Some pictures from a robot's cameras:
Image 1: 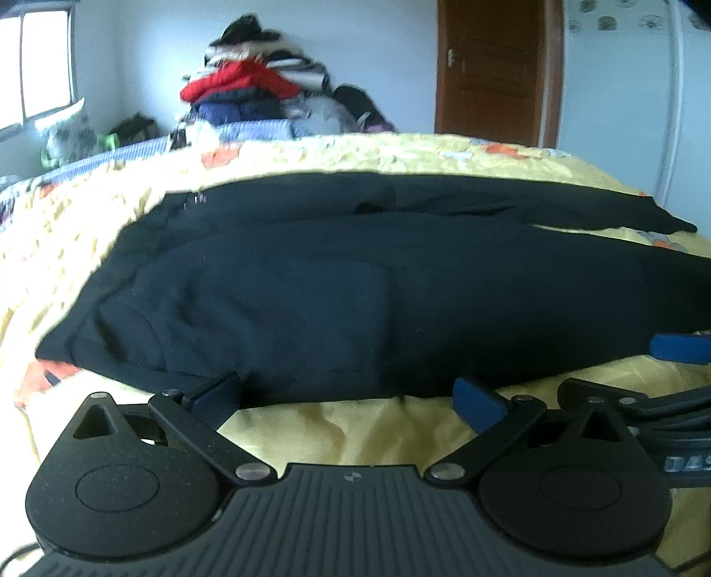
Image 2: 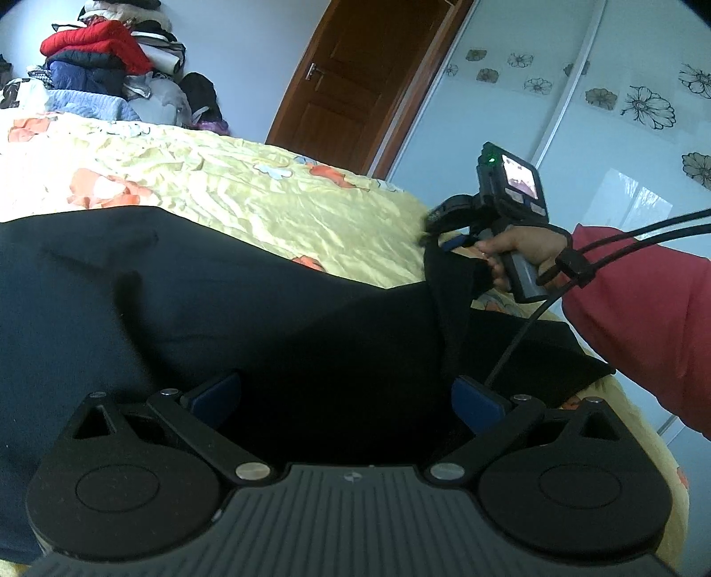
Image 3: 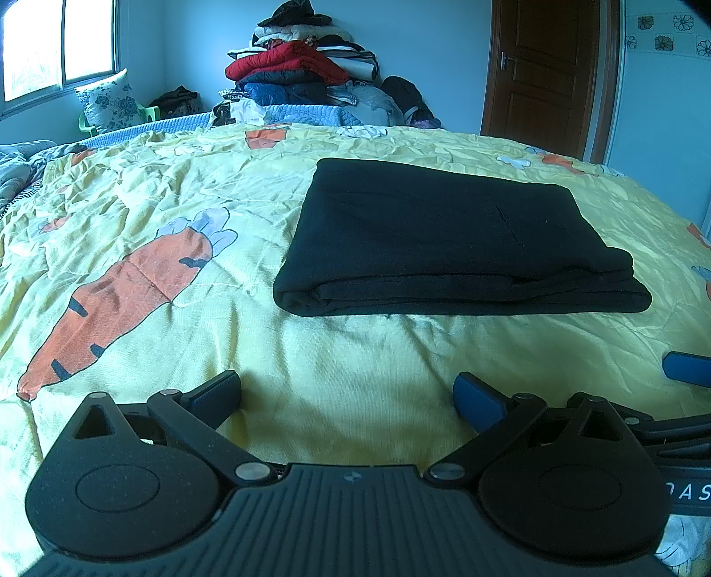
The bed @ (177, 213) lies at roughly 29cm from the camera.
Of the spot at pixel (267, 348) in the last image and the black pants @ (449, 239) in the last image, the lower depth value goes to the spot at pixel (267, 348) in the last image.
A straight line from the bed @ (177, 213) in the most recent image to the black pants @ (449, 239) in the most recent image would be 26cm long.
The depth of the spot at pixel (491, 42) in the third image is 176cm.
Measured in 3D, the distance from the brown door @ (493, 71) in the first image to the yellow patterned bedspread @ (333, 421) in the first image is 281cm.
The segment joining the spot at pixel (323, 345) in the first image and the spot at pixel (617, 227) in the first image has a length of 37cm.
